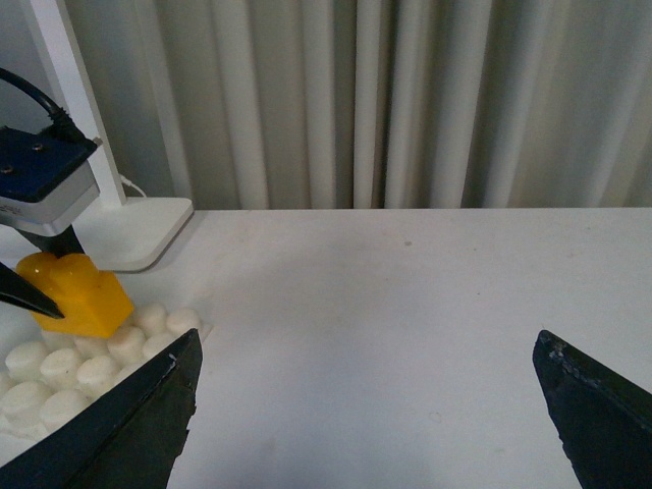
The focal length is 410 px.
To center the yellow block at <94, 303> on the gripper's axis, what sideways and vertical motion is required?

Left by 15.9 cm and down by 9.2 cm.

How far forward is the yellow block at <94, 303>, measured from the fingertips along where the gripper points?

13.3 cm.

